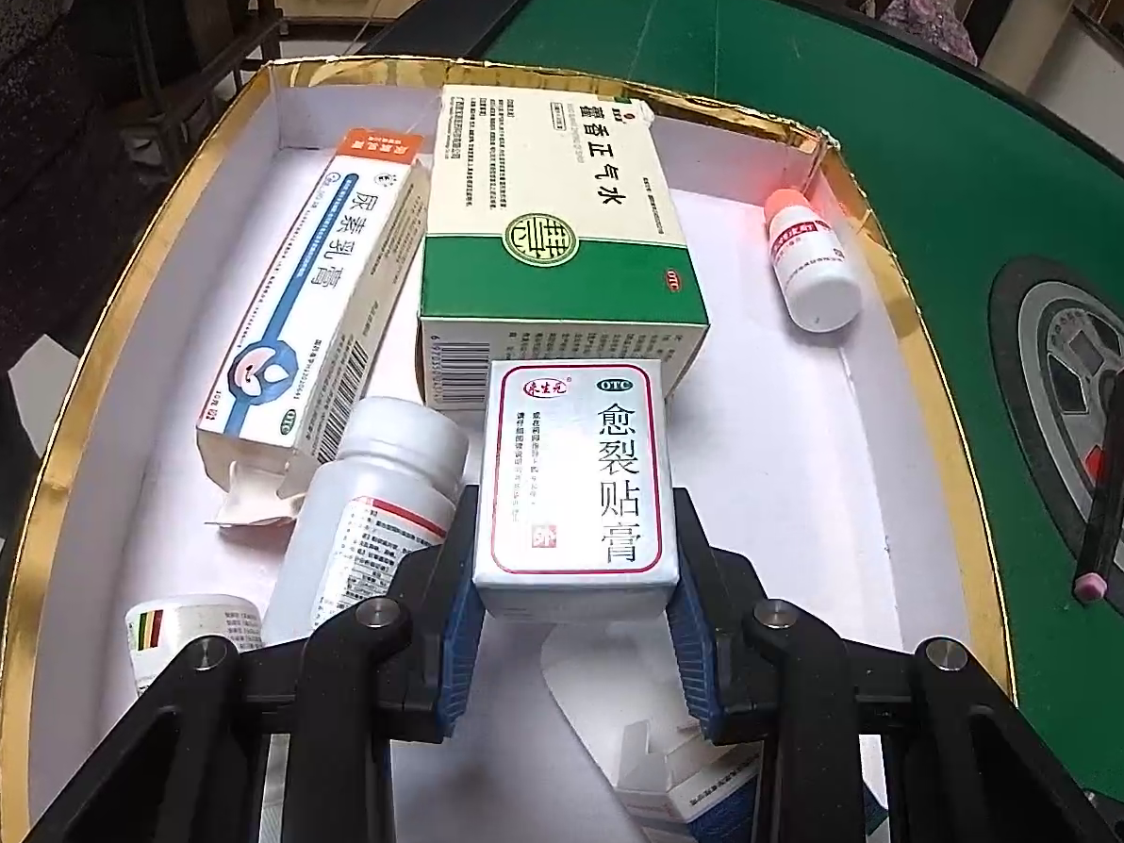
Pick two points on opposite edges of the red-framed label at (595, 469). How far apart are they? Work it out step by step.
Real size ≈ 2.9 cm
Edges: (494, 469), (659, 469)
Apparent size = 659 − 494 = 165 px
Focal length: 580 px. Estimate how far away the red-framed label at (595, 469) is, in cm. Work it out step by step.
Distance = focal length × real size / apparent size = 580 × 2.9 / 165 = 10.2 cm
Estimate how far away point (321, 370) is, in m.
0.138
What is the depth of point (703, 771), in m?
0.083
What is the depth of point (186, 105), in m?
0.731
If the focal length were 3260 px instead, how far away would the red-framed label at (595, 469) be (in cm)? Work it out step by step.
Distance = focal length × real size / apparent size = 3260 × 2.9 / 165 = 57.3 cm
